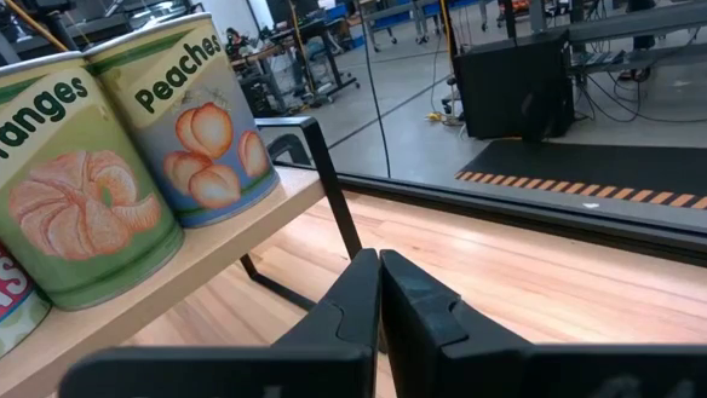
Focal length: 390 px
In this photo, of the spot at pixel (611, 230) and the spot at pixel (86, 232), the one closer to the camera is the spot at pixel (86, 232).
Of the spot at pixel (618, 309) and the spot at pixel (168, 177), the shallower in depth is the spot at pixel (168, 177).
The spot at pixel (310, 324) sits 0.065m from the camera.
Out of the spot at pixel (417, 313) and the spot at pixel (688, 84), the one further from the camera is the spot at pixel (688, 84).
